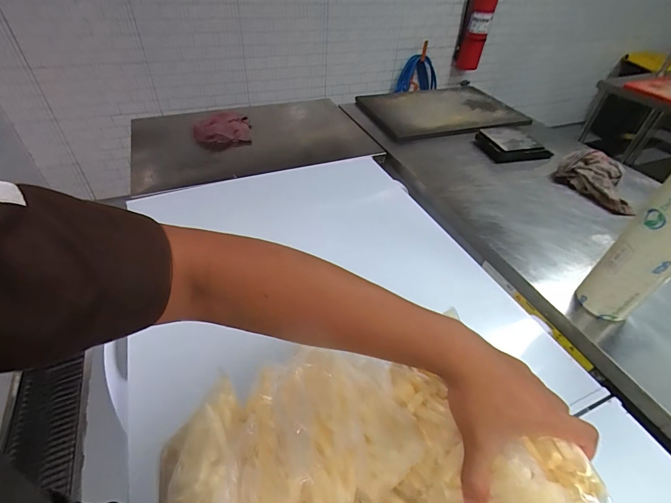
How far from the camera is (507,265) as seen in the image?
2.530ft

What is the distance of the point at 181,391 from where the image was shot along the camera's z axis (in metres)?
0.582

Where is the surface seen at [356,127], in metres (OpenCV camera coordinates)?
(0.088, -0.510, 1.412)

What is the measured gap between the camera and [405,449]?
0.293m

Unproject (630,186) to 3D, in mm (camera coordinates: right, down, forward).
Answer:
(914, -203, 1061)

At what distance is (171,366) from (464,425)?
493 millimetres

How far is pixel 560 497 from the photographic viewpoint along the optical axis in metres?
0.264

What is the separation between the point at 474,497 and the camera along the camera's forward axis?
0.278m

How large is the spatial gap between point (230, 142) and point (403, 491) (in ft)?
3.681

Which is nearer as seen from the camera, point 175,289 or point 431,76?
point 175,289

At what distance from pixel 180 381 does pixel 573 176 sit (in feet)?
3.739

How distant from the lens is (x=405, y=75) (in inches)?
87.37

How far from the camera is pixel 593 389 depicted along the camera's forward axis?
1.820 feet

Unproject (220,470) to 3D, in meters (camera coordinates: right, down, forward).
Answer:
(-0.091, 0.174, 0.272)

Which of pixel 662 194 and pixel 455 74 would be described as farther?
pixel 455 74

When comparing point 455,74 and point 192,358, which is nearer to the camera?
point 192,358

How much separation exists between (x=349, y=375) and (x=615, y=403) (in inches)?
18.98

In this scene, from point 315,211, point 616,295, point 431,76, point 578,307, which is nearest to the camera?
point 616,295

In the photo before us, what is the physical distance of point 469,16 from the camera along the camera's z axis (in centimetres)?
207.8

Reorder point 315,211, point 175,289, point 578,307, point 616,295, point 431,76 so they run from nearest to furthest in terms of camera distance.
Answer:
point 175,289 → point 616,295 → point 578,307 → point 315,211 → point 431,76

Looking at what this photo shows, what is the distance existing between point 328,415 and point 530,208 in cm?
82.3

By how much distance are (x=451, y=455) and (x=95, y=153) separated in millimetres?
714

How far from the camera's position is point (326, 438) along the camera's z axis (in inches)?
12.25
